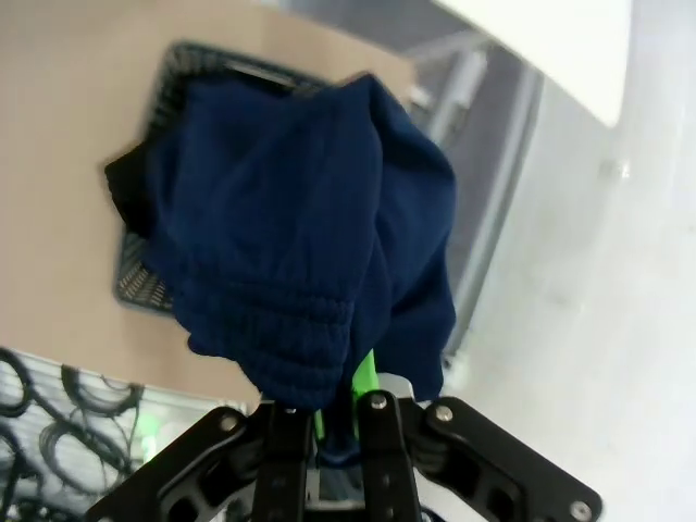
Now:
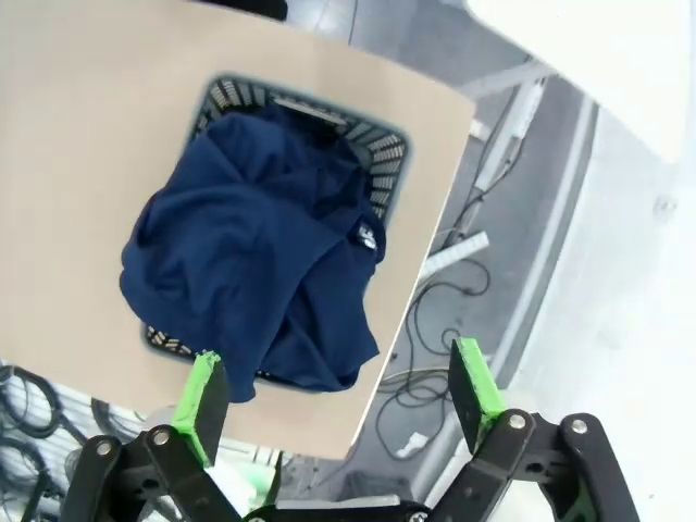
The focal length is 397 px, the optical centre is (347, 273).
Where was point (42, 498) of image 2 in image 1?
[20, 481]
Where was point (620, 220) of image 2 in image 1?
[564, 183]
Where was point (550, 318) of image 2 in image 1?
[499, 278]
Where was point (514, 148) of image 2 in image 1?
[460, 117]
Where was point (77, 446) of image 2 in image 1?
[50, 421]
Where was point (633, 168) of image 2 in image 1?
[577, 133]
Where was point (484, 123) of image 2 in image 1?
[429, 92]
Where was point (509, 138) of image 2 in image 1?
[453, 106]
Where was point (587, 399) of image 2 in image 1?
[539, 355]
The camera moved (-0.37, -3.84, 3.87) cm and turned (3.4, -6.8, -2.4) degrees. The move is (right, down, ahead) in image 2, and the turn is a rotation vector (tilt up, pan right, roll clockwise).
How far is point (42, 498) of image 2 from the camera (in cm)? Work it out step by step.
In image 1: (20, 481)
Lens distortion: too large to triangulate
Estimated depth ≈ 68.3 cm
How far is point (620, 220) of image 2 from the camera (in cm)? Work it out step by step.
In image 1: (564, 183)
Lens distortion: too large to triangulate
Estimated depth ≈ 128.7 cm
